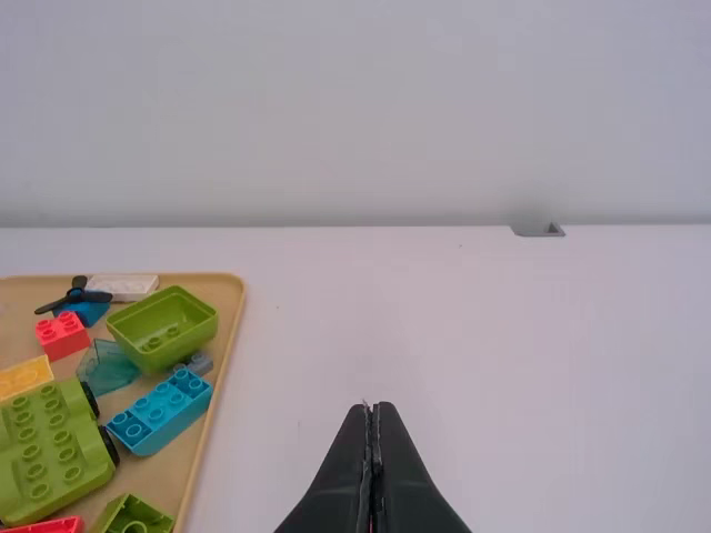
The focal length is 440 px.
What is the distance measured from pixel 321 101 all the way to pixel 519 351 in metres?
0.350

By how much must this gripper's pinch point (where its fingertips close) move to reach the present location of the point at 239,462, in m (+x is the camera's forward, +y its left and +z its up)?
(0.190, 0.084, -0.092)

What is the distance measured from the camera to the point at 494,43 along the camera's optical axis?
0.481 meters

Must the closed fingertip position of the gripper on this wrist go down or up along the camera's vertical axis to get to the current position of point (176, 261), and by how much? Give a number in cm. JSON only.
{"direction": "up", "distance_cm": 4.5}

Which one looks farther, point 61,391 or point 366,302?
point 366,302

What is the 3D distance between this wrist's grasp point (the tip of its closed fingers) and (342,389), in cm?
25.1

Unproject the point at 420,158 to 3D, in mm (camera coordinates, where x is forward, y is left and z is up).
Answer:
(548, -70, 142)

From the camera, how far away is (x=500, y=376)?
13.82 inches

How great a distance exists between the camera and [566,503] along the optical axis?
0.871ft

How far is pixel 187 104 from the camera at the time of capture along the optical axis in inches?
19.64

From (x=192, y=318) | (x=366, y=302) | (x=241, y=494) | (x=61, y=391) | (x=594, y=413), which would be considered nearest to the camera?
(x=241, y=494)

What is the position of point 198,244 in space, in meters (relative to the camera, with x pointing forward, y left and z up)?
(0.515, 0.199, 0.031)

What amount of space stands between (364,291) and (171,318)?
0.183 metres

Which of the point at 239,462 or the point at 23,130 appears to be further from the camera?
the point at 23,130

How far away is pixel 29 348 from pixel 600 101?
2.140 feet

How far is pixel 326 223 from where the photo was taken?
59.1 centimetres

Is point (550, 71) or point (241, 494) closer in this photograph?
point (241, 494)

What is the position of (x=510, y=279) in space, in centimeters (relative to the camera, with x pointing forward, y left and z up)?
(46.6, -15.6, -0.9)

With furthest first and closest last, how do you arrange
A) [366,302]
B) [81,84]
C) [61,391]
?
[81,84], [366,302], [61,391]

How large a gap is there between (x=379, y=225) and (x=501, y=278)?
0.634 feet

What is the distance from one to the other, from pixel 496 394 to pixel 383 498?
299 millimetres

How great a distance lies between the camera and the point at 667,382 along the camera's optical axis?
34.8cm

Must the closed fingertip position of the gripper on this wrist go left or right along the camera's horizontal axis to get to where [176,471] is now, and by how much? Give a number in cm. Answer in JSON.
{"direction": "left", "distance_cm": 12.2}

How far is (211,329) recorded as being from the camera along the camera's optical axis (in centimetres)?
33.9

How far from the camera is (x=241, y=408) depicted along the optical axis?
1.053ft

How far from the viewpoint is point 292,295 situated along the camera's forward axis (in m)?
0.435

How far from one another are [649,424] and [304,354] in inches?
10.54
